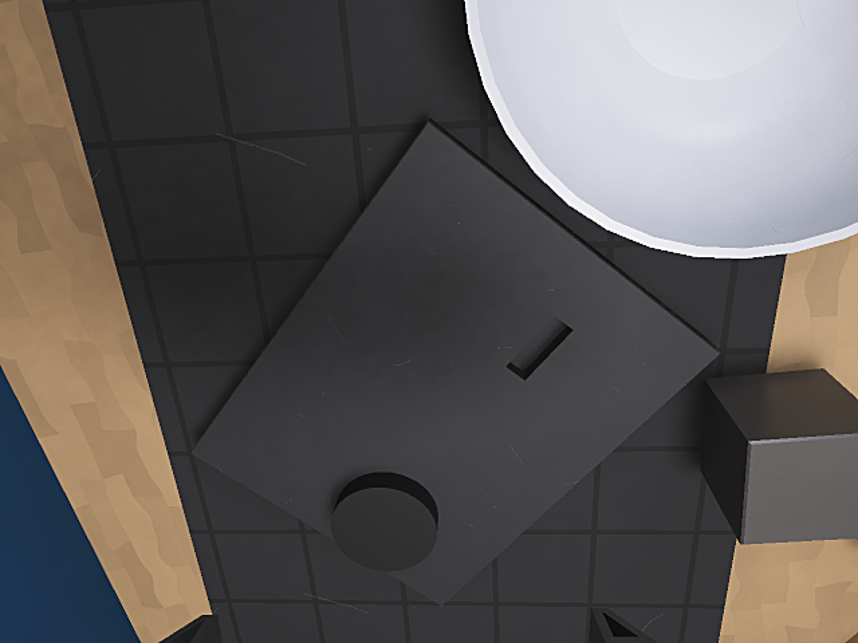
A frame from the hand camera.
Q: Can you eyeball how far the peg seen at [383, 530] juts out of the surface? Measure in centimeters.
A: 1.0 centimetres.
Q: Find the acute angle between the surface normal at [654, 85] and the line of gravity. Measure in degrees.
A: 7 degrees.
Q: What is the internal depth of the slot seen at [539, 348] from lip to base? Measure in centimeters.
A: 0.7 centimetres.
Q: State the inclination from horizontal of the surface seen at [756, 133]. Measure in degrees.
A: 36 degrees.
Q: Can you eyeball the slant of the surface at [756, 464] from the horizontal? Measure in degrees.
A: 1 degree.
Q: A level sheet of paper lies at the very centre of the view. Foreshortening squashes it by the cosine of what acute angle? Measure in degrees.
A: 24 degrees.
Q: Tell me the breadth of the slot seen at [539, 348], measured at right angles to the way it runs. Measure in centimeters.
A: 1.0 centimetres.
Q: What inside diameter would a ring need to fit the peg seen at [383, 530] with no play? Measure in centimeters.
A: 4.5 centimetres.
